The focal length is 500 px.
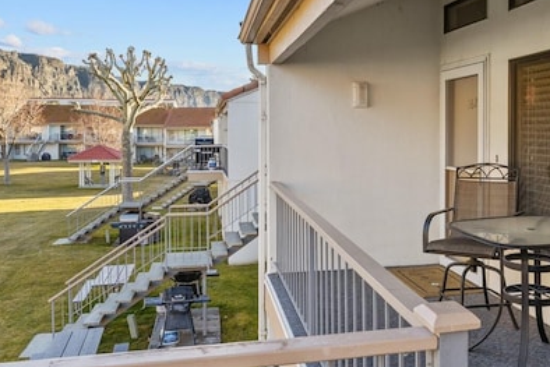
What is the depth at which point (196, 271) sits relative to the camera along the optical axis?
10.4 meters

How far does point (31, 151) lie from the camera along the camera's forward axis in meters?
51.1

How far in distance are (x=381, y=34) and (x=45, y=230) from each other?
16984 millimetres

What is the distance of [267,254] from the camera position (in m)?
5.39

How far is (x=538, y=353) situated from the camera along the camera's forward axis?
10.4ft

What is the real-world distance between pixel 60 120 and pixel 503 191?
49515 mm

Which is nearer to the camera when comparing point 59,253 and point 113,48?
point 59,253

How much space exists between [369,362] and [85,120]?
43.1 m

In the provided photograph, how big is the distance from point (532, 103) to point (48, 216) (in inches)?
830

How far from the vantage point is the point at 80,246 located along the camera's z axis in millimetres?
16935

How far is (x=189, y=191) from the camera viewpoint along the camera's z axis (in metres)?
19.1

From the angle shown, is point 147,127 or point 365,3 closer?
point 365,3

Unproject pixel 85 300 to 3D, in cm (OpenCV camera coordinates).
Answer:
(-396, 245, 1105)

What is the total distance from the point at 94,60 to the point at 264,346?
66.3ft

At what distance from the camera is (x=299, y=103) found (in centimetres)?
515

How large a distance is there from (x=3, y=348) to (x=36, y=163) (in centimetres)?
4083

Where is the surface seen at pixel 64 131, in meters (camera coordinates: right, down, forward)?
(-20.23, -5.09, 49.76)

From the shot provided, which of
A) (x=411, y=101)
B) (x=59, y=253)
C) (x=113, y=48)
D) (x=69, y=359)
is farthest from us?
(x=113, y=48)

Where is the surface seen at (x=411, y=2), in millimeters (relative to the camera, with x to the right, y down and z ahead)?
(1493, -1989, 5307)

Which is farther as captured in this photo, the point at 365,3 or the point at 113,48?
the point at 113,48

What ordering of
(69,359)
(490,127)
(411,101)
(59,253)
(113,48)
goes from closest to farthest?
1. (69,359)
2. (490,127)
3. (411,101)
4. (59,253)
5. (113,48)

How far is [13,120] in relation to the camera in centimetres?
2966

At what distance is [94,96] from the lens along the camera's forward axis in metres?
46.7
